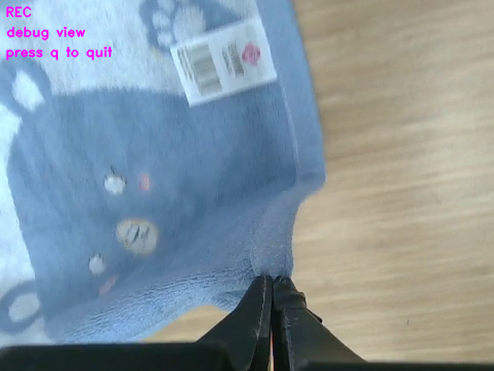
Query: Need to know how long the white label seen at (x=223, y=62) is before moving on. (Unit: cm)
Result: 5.0
